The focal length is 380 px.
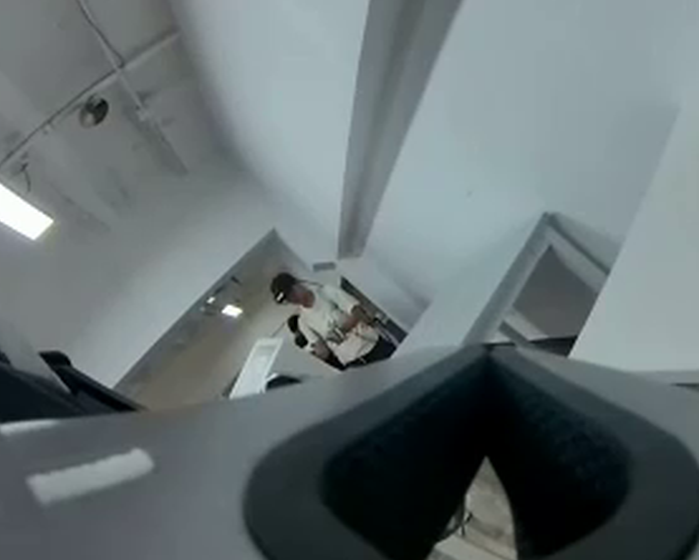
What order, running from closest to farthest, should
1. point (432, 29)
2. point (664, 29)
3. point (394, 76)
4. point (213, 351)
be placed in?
point (664, 29) < point (432, 29) < point (394, 76) < point (213, 351)

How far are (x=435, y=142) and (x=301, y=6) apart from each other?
2.081 ft

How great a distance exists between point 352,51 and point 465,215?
0.825 m

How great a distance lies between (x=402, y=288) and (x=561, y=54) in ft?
8.844

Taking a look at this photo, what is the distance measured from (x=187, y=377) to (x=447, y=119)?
18.460 ft

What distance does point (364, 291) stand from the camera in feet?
12.615

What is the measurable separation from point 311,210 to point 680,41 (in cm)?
257.3

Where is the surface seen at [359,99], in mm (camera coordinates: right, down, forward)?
(7, -578, 1173)

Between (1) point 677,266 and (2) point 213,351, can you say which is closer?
(1) point 677,266

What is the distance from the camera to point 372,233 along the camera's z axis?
2644mm

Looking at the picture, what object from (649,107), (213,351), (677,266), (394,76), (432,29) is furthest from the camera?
(213,351)

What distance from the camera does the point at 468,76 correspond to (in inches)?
35.18

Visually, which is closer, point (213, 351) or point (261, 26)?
point (261, 26)

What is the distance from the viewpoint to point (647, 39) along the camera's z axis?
0.449 metres

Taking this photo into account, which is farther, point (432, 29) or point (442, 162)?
point (442, 162)

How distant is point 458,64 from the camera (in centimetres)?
88.4

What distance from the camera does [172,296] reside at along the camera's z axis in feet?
12.689

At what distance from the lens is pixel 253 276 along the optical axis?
5.567 meters

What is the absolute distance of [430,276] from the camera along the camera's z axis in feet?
8.089

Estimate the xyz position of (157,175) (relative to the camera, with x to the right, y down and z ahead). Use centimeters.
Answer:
(-198.1, -94.2, 386.8)

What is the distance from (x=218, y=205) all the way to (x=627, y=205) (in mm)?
3689

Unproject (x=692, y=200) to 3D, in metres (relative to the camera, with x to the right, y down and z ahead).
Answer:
(0.424, -0.076, 0.344)

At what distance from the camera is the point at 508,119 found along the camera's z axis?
35.74 inches
